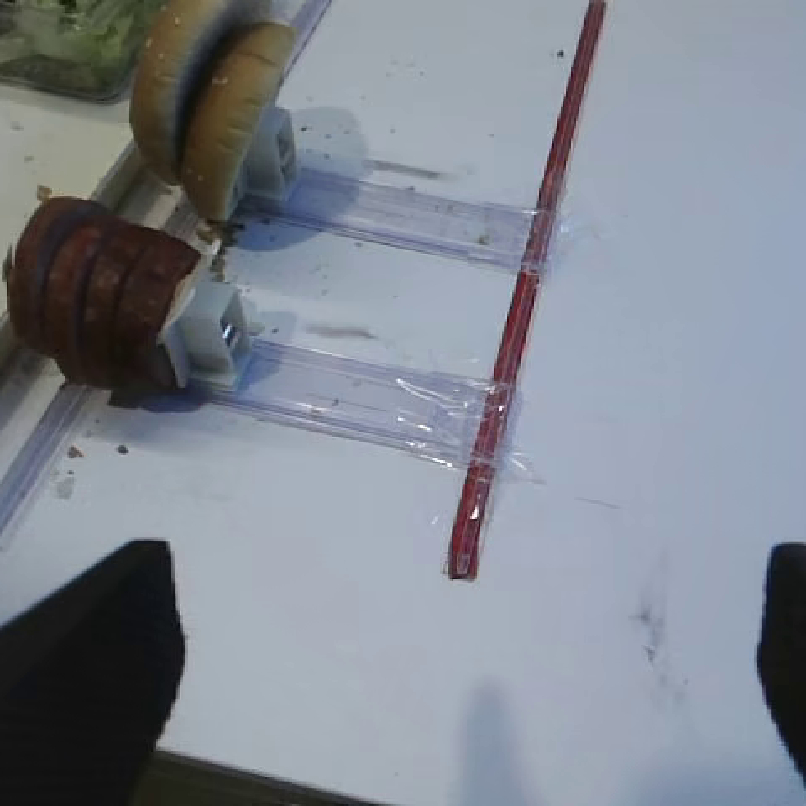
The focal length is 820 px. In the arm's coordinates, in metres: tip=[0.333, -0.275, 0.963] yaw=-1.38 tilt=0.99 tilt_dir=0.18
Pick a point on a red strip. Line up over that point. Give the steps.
Red strip: pixel (526, 277)
Going straight down, the gripper lands at: (452, 791)
Error right in the picture ≈ 0.031 m
Error up in the picture ≈ 0.211 m
Picture right, in the arm's axes = (cos(yaw), sin(yaw)) = (cos(-1.38), sin(-1.38)) = (0.190, -0.982)
Picture up, in the arm's axes = (-sin(yaw), cos(yaw)) = (0.982, 0.190)
Move = error right × picture right + error up × picture up = 0.031 × (0.190, -0.982) + 0.211 × (0.982, 0.190) = (0.213, 0.010) m
Goal = tip + move = (0.333, -0.275) + (0.213, 0.010) = (0.546, -0.265) m
Distance to move = √(0.213² + 0.010²) = 0.213 m
Lined up to begin with (within 0.02 m)? 0.213 ≥ 0.02, so no
